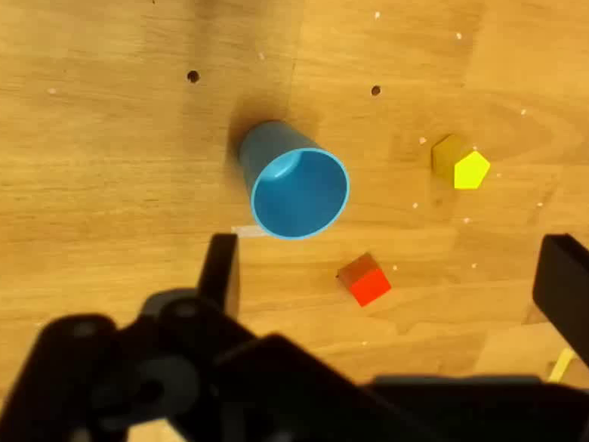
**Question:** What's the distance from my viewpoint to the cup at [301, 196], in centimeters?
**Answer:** About 47.2 centimeters.

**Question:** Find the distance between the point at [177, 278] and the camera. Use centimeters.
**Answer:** About 51.2 centimeters.

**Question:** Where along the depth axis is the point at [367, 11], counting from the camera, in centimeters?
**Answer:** About 44.5 centimeters.

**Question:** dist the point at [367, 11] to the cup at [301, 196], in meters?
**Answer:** About 0.159 meters.

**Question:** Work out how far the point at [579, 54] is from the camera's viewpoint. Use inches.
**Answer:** About 20.6 inches.

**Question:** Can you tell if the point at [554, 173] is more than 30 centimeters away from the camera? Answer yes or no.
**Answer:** Yes.

